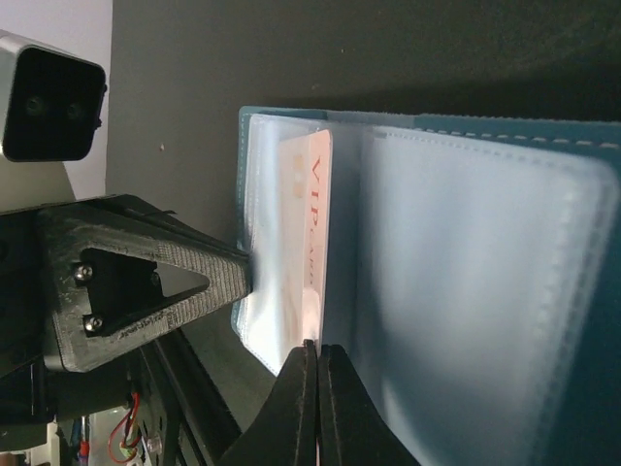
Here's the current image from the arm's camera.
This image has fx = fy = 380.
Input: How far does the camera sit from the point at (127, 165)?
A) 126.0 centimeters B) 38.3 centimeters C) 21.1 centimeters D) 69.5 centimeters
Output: B)
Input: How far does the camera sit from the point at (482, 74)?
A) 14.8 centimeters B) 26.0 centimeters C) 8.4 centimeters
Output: C)
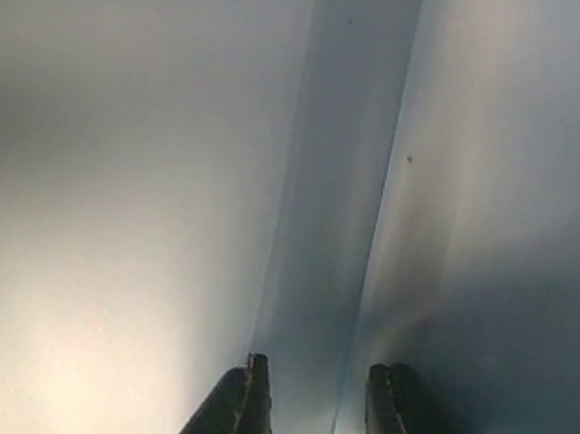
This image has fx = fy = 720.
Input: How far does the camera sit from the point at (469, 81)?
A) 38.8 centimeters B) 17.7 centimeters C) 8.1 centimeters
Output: C)
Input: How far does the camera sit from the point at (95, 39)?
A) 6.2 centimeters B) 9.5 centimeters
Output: B)
